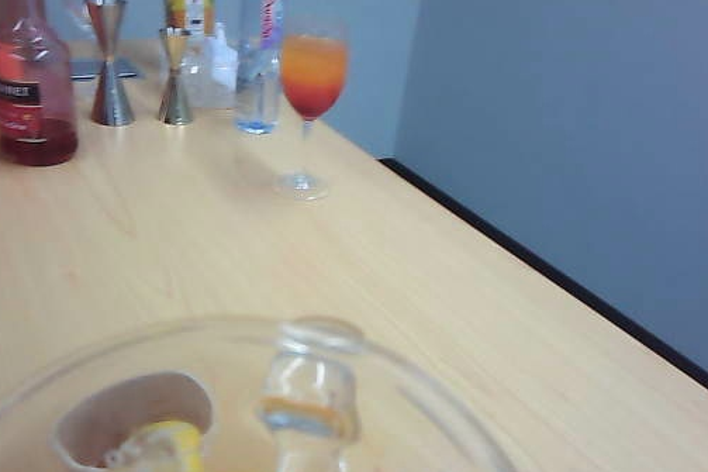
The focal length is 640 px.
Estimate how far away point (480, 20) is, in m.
2.185
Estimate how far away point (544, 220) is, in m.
2.072
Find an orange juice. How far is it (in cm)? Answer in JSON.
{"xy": [314, 61], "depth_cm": 71.6}
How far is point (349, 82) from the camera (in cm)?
247.2
